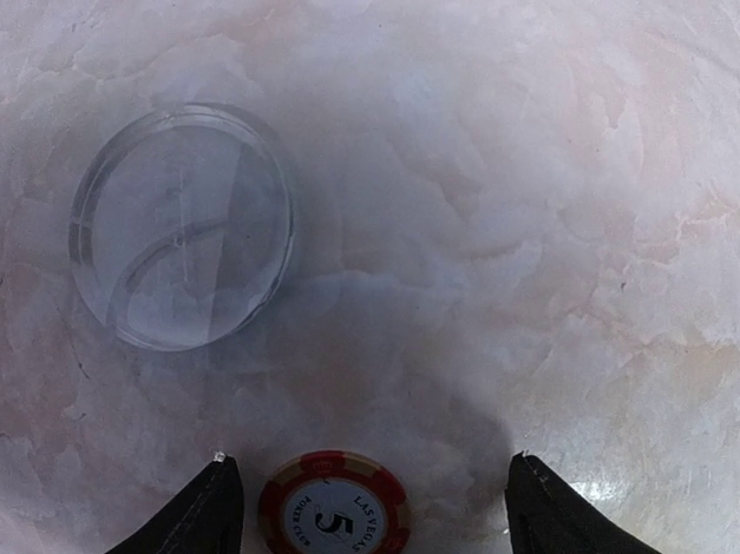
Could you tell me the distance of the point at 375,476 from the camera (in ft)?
0.32

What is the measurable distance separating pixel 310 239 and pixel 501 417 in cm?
6.6

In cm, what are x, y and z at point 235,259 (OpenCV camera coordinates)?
(-3.2, -0.4, 9.6)

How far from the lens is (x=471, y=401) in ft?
0.33

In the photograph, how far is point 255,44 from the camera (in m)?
0.10

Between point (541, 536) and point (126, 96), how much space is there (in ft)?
0.52

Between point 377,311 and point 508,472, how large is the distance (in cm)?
5.6

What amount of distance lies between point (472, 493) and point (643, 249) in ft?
0.28

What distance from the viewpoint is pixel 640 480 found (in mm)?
99

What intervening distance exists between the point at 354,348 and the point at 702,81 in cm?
15.6

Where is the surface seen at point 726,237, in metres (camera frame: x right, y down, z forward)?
(0.121, -0.013, 0.105)

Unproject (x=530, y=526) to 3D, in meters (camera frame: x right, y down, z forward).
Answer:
(0.036, 0.056, 0.078)

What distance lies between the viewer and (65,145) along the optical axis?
0.10 metres

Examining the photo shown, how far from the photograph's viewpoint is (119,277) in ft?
0.31

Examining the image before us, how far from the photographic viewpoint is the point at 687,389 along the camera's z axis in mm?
101

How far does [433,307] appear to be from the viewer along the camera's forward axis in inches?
3.96

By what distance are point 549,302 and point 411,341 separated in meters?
0.04

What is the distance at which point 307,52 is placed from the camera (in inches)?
4.08
